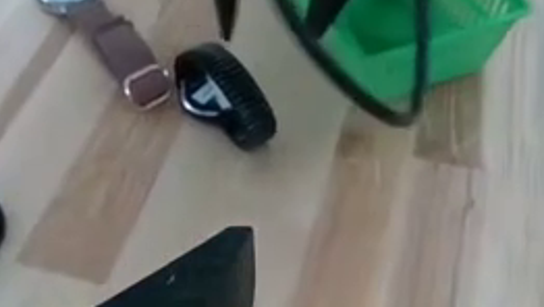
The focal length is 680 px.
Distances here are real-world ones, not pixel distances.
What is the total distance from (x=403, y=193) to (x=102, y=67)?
19.6 cm

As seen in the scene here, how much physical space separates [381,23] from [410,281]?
17.2 centimetres

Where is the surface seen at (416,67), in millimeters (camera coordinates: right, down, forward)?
(80, -47, 362)

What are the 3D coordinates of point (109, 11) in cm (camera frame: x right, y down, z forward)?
(-10.0, -8.9, 43.5)

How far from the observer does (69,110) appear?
0.400 metres

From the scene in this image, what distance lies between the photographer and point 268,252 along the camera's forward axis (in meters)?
0.342

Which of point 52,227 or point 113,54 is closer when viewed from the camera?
point 52,227

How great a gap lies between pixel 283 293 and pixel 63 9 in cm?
23.7

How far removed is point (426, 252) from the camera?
0.339 m

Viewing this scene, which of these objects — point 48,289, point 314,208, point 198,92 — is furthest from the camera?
point 198,92

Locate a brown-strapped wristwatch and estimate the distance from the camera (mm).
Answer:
[94, 17], 430 mm

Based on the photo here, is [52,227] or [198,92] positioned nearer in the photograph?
[52,227]

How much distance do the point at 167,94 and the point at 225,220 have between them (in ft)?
0.295

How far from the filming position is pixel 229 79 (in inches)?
14.37

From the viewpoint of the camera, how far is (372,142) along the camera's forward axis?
38.3 cm

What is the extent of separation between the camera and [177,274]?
8.9 centimetres

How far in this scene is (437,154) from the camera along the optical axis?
0.377 m

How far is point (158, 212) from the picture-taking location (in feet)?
1.175
